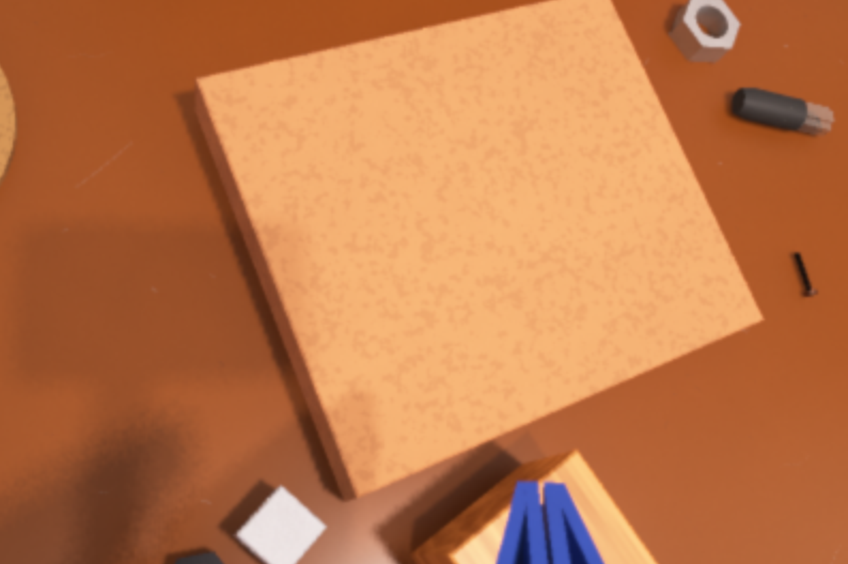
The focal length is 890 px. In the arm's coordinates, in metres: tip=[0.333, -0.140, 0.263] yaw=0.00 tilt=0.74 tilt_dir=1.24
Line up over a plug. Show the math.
Plug: at (780, 112)
Spot straight below the gripper: (344, 539)
Offset right in the picture ~ 0.181 m
Offset up in the picture ~ 0.187 m
Picture right, in the arm's axes = (cos(yaw), sin(yaw)) = (cos(0.00), sin(0.00)) = (1.000, 0.000)
Picture up, in the arm's axes = (-sin(yaw), cos(yaw)) = (0.000, 1.000)
Move = offset right * picture right + offset up * picture up = 0.181 * (1.000, 0.000) + 0.187 * (0.000, 1.000) = (0.181, 0.187) m
Target = tip + move = (0.333, -0.140) + (0.181, 0.187) = (0.514, 0.047) m
Length of the move = sqrt(0.181**2 + 0.187**2) = 0.260 m
Lined up before the move (within 0.02 m)? 0.260 >= 0.02, so no
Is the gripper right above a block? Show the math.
Block: at (280, 530)
Spot straight below the gripper: (344, 539)
Offset right in the picture ~ -0.023 m
Offset up in the picture ~ 0.002 m
Picture right, in the arm's axes = (cos(yaw), sin(yaw)) = (cos(0.00), sin(0.00)) = (1.000, 0.000)
Picture up, in the arm's axes = (-sin(yaw), cos(yaw)) = (0.000, 1.000)
Move = offset right * picture right + offset up * picture up = -0.023 * (1.000, 0.000) + 0.002 * (0.000, 1.000) = (-0.023, 0.002) m
Target = tip + move = (0.333, -0.140) + (-0.023, 0.002) = (0.310, -0.138) m
Length of the move = sqrt((-0.023)**2 + 0.002**2) = 0.023 m
Lined up (within 0.02 m)? 0.023 >= 0.02, so no
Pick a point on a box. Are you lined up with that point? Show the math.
Box: at (468, 227)
Spot straight below the gripper: (344, 539)
Offset right in the picture ~ 0.033 m
Offset up in the picture ~ 0.107 m
Picture right, in the arm's axes = (cos(yaw), sin(yaw)) = (cos(0.00), sin(0.00)) = (1.000, 0.000)
Picture up, in the arm's axes = (-sin(yaw), cos(yaw)) = (0.000, 1.000)
Move = offset right * picture right + offset up * picture up = 0.033 * (1.000, 0.000) + 0.107 * (0.000, 1.000) = (0.033, 0.107) m
Target = tip + move = (0.333, -0.140) + (0.033, 0.107) = (0.366, -0.033) m
Length of the move = sqrt(0.033**2 + 0.107**2) = 0.112 m
Lined up (within 0.02 m)? 0.112 >= 0.02, so no
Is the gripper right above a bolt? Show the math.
Bolt: at (804, 276)
Spot straight below the gripper: (344, 539)
Offset right in the picture ~ 0.192 m
Offset up in the picture ~ 0.114 m
Picture right, in the arm's axes = (cos(yaw), sin(yaw)) = (cos(0.00), sin(0.00)) = (1.000, 0.000)
Picture up, in the arm's axes = (-sin(yaw), cos(yaw)) = (0.000, 1.000)
Move = offset right * picture right + offset up * picture up = 0.192 * (1.000, 0.000) + 0.114 * (0.000, 1.000) = (0.192, 0.114) m
Target = tip + move = (0.333, -0.140) + (0.192, 0.114) = (0.525, -0.026) m
Length of the move = sqrt(0.192**2 + 0.114**2) = 0.223 m
Lined up (within 0.02 m)? 0.223 >= 0.02, so no
